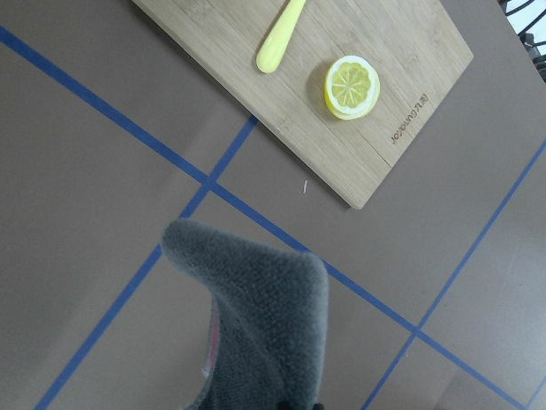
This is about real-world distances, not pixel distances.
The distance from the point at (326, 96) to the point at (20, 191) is 0.292 m.
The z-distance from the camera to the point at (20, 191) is 0.346 m.
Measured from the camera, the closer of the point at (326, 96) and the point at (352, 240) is the point at (326, 96).
